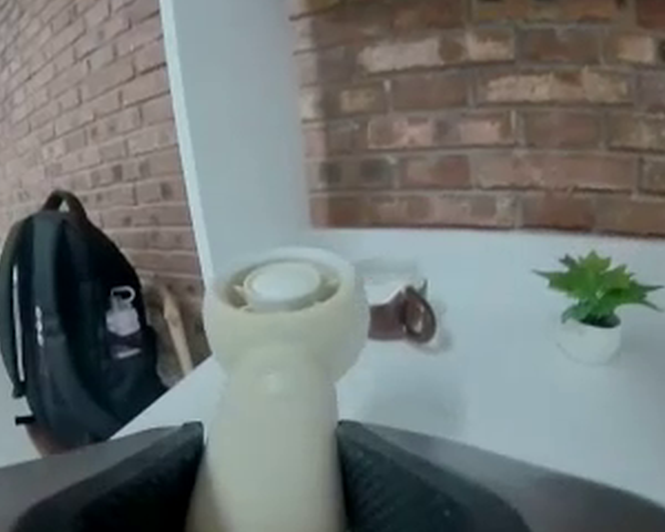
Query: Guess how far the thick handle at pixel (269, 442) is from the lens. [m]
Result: 0.087
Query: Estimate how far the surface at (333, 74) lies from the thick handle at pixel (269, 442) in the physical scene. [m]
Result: 0.550
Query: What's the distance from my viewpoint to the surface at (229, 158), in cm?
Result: 32.8
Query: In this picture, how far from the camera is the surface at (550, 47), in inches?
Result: 15.4
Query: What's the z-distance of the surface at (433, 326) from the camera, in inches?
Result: 12.1
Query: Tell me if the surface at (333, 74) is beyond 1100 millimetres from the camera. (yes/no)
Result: no
